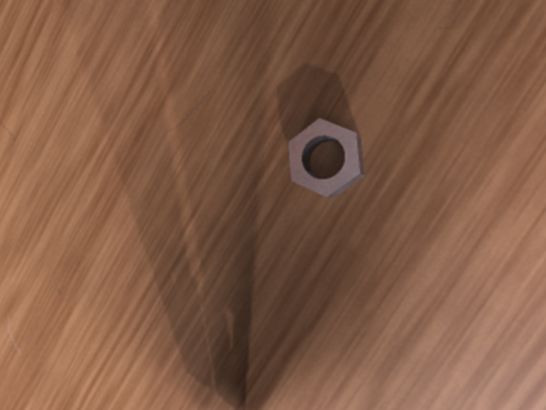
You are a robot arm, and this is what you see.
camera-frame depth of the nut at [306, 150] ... 10.8 cm
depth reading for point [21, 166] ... 14.5 cm
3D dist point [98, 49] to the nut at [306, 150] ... 7.7 cm
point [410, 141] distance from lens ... 10.6 cm
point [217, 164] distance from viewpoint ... 12.2 cm
